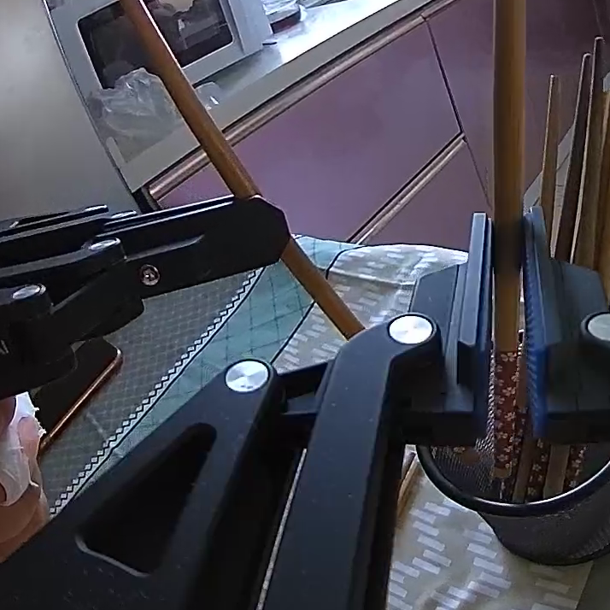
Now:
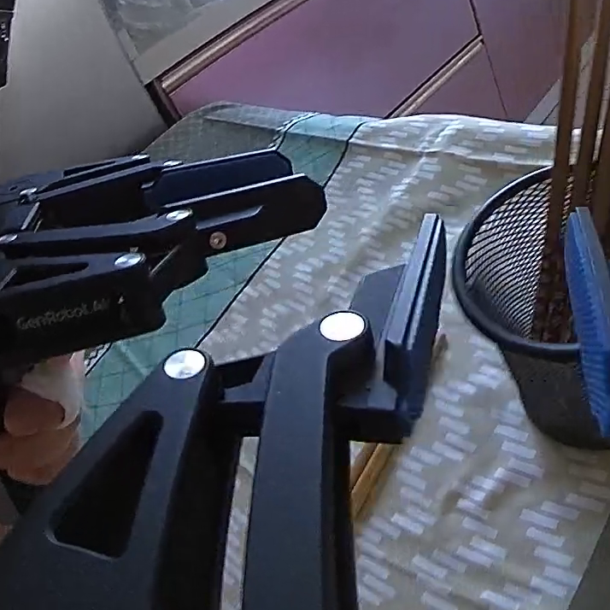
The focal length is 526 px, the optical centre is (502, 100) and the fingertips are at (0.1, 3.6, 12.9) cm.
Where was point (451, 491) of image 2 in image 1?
[429, 599]
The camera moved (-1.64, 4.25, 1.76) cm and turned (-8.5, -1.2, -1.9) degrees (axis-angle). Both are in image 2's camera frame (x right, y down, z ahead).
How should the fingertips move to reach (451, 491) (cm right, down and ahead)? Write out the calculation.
Same point in image 1: (429, 599)
Lens distortion: too large to triangulate
Depth: about 18.2 cm
Right of the camera: about -2.2 cm
Down from the camera: about 17.1 cm
From the fingertips = (right, down, depth) - fingertips = (-2.2, 17.1, 18.2) - (0.1, 3.6, 12.9) = (-2.3, 13.5, 5.3) cm
Between the fingers? no
